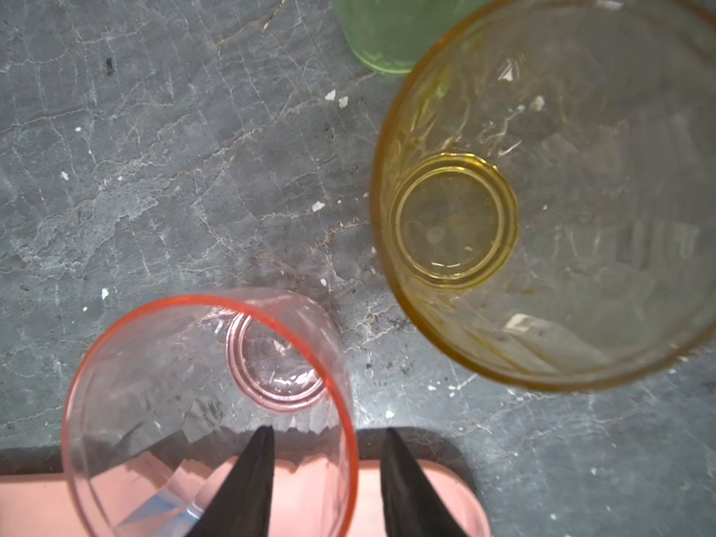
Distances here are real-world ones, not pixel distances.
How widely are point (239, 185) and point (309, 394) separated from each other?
0.381 ft

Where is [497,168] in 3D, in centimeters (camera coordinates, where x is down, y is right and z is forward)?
(-4.7, 6.9, 15.9)

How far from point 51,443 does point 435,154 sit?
283 millimetres

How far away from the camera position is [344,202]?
0.161 meters

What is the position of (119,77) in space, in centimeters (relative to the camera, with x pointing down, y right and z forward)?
(-10.2, -13.5, 15.7)

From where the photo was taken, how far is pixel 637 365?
0.247 feet

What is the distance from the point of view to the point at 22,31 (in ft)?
0.510

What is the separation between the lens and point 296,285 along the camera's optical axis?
0.537 ft

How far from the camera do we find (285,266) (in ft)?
0.535

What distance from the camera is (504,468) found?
0.555 ft

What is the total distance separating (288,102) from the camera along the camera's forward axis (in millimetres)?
157

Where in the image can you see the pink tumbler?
[176,394]

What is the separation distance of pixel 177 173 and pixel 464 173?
6.09 inches

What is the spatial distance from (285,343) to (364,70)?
0.143 meters

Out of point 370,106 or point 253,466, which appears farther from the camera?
point 370,106

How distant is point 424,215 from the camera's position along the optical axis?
15.9cm

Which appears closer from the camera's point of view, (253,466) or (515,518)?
(253,466)
